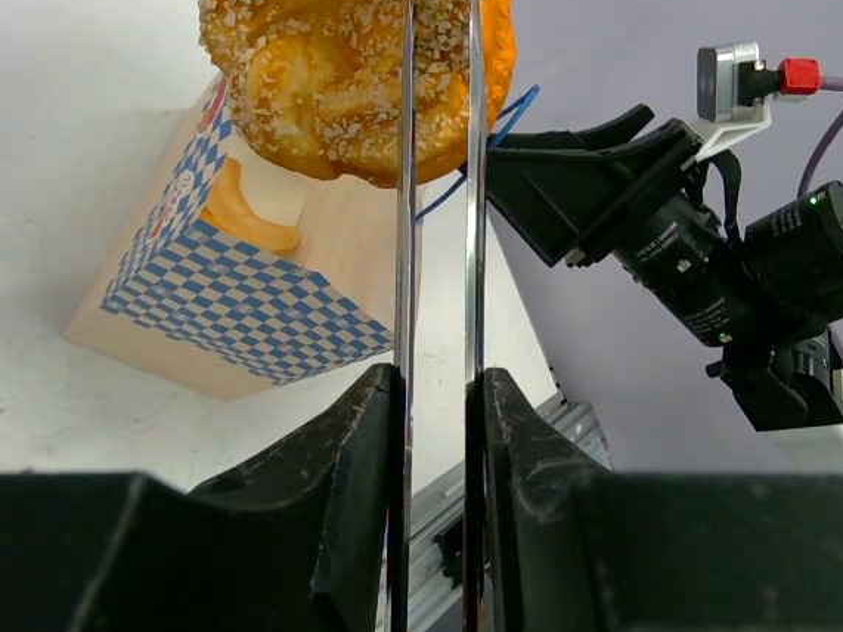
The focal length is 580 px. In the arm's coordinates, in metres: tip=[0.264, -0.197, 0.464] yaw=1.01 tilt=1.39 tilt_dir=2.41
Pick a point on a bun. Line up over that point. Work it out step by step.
Bun: pixel (300, 28)
Spot straight below the gripper: (46, 509)
Offset right in the image ≈ -0.048 m, after correcting for the viewing angle (in raw pixels, the point is right of the landing spot)
Offset up in the image ≈ 0.100 m
Image right, in the arm's axes = (cos(yaw), sin(yaw)) = (cos(1.01), sin(1.01)) = (0.532, 0.847)
Image up, in the arm's axes = (-sin(yaw), cos(yaw)) = (-0.847, 0.532)
Move = offset right * image right + offset up * image up = -0.048 * (0.532, 0.847) + 0.100 * (-0.847, 0.532) = (-0.110, 0.013) m
Target = tip + move = (0.264, -0.197) + (-0.110, 0.013) = (0.154, -0.184) m
Distance to move = sqrt((-0.110)^2 + 0.013^2) = 0.111 m
Lined up before moving (within 0.02 m)? 0.111 >= 0.02, so no
